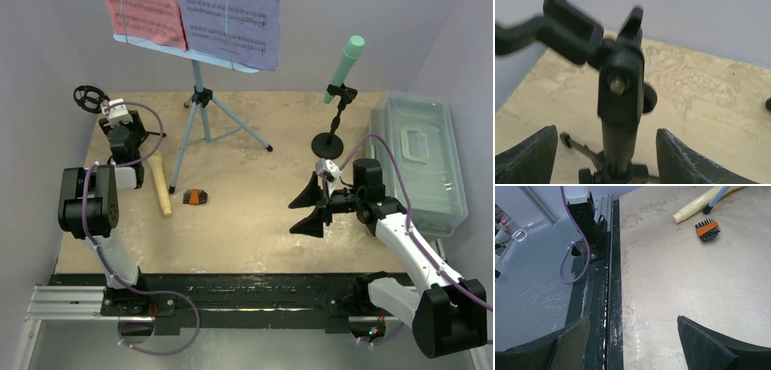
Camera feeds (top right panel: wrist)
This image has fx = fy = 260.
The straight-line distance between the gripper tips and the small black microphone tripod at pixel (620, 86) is 5.7 centimeters.
